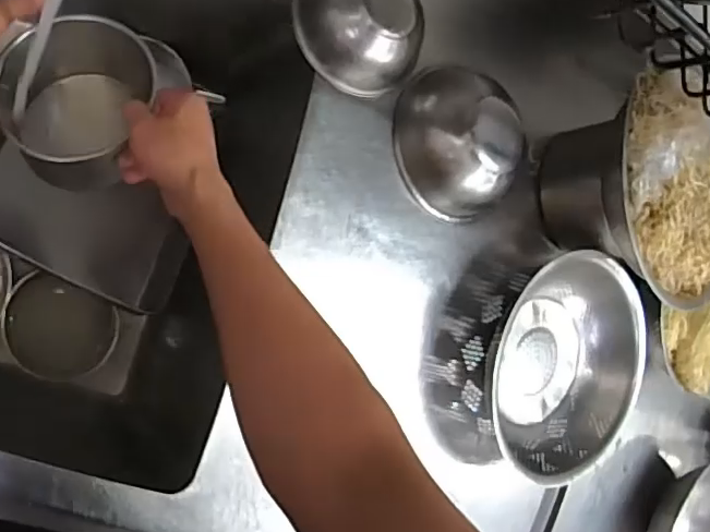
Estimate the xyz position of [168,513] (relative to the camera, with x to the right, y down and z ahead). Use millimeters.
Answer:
(-162, 239, 596)

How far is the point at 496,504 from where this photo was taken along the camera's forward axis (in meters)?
0.790

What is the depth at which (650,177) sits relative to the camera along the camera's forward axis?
63.1 centimetres

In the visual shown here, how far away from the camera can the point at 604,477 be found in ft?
2.891

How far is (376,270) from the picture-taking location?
983mm

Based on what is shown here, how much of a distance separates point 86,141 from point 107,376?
354 mm

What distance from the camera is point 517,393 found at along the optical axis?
828mm

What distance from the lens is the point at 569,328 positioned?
0.833m

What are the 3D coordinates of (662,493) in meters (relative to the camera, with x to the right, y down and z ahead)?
(0.508, 0.346, 0.928)

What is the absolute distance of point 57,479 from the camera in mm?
544

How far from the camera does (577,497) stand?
859mm

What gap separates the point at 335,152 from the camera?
669 millimetres

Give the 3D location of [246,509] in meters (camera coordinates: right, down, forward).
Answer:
(-0.095, 0.246, 0.644)
